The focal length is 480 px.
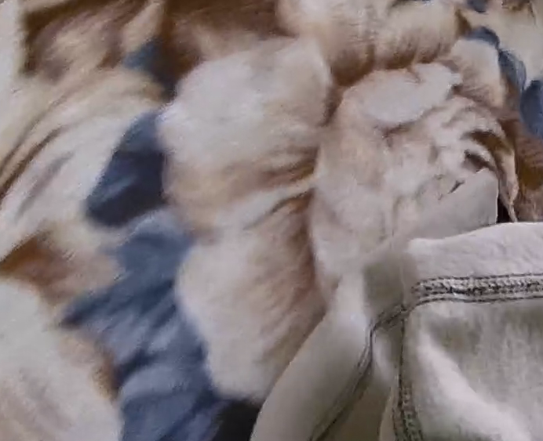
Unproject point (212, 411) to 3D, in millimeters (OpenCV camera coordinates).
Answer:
(-21, 61, 148)

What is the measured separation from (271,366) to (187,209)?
0.060m

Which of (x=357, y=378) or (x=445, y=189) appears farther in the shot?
(x=445, y=189)

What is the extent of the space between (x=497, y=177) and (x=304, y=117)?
10.1 centimetres

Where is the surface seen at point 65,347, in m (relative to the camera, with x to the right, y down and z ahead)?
(-0.065, 0.034, 0.134)

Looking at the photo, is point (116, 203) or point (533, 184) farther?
point (533, 184)

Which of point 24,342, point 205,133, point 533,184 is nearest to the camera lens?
point 24,342

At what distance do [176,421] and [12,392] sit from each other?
55 millimetres

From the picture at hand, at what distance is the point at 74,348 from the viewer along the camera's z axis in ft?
0.443

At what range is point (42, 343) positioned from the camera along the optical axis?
0.132m

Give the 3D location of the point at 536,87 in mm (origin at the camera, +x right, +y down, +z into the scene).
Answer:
(139, -82, 232)

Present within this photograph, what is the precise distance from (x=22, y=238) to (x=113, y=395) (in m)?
0.056

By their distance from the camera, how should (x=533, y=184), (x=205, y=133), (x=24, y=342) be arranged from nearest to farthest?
(x=24, y=342)
(x=205, y=133)
(x=533, y=184)

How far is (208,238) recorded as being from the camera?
15.7 centimetres

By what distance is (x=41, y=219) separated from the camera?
0.452ft

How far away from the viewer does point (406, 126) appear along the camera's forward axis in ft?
0.641

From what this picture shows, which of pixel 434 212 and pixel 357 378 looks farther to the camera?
pixel 434 212

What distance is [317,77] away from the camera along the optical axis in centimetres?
18.2

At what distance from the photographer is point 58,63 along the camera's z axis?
0.146 metres

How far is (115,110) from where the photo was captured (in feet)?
0.494

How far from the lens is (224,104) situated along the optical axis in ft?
0.541
